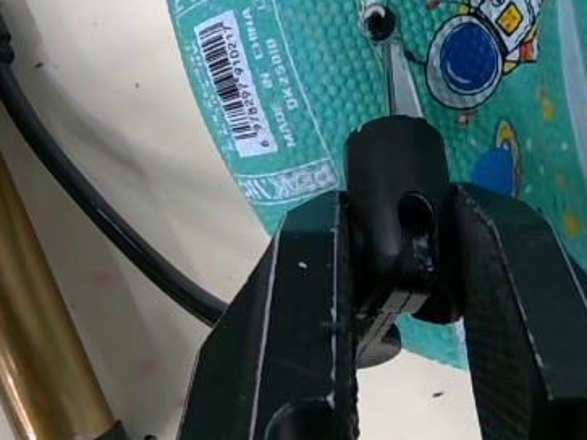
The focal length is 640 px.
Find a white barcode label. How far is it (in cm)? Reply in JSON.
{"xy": [219, 39], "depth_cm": 13.5}
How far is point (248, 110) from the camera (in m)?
0.134
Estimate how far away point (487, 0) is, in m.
0.125
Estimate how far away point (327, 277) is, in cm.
7.4
